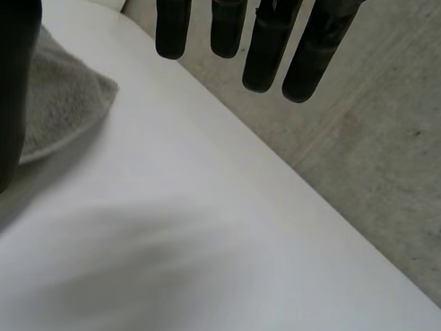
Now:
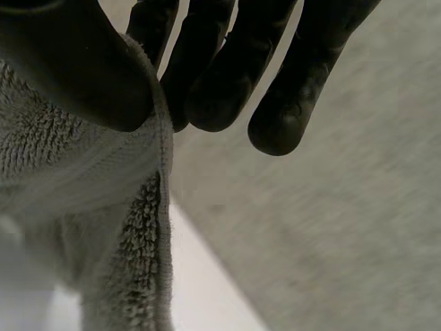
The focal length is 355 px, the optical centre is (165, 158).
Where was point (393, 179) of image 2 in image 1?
out of view
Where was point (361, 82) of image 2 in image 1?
out of view
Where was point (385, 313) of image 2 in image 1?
out of view
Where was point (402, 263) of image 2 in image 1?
out of view
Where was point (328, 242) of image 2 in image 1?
out of view
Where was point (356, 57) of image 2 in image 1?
out of view
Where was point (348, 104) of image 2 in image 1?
out of view
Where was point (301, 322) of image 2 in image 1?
out of view
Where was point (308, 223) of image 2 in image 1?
out of view
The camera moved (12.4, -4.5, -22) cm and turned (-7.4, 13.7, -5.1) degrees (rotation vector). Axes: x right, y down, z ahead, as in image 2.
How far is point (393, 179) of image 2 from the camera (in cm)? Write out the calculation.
Same point in image 1: out of view, so can't triangulate
Depth by eye ≈ 59.0 cm
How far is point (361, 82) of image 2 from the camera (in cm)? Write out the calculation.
Same point in image 1: out of view, so can't triangulate
Depth by eye ≈ 60.2 cm
